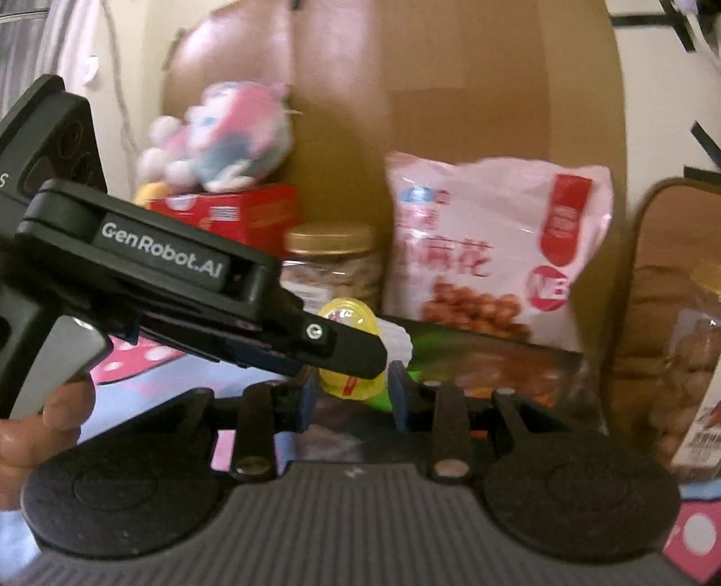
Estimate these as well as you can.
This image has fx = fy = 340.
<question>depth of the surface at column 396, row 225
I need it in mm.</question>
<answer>Approximately 334 mm</answer>
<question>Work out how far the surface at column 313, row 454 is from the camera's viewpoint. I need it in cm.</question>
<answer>Approximately 21.2 cm</answer>
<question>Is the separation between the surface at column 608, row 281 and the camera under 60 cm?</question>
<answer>Yes</answer>
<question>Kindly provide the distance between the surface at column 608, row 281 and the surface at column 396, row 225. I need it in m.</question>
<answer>Approximately 0.233 m</answer>
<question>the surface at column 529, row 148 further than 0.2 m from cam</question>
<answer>Yes</answer>
